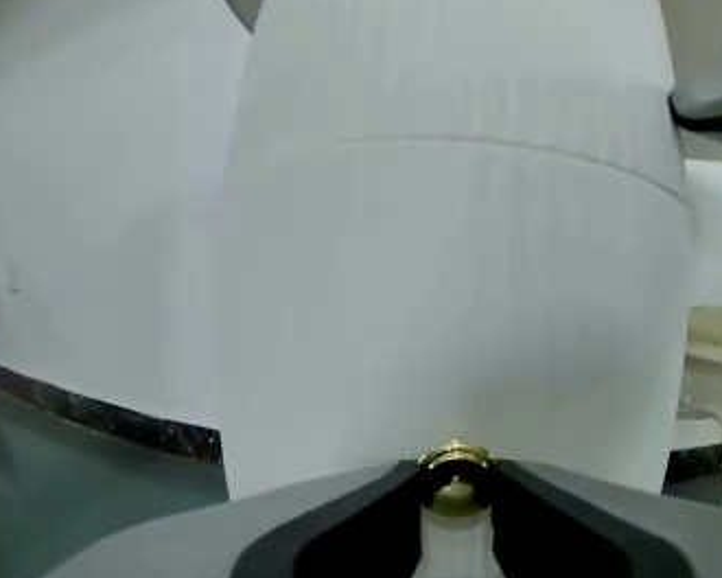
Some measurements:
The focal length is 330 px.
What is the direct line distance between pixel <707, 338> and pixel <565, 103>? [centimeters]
The distance from pixel <707, 338> to pixel <565, 103> is 22.0 centimeters.
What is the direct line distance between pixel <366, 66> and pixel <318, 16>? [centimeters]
The distance from pixel <366, 66> to pixel <318, 16> is 4.5 centimeters.
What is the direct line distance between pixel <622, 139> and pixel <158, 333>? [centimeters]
The distance from pixel <622, 139> to pixel <158, 333> is 91.4 centimeters.
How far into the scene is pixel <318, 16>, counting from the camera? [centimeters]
From the lens, pixel <318, 16> is about 13.0 centimeters away.
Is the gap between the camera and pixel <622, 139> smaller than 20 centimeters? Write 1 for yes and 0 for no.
1
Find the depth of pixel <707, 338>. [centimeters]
The camera is separated from pixel <707, 338> by 15.8 centimeters.
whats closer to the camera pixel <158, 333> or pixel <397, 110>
Of pixel <158, 333> and pixel <397, 110>, the one in front from the camera's view is pixel <397, 110>.
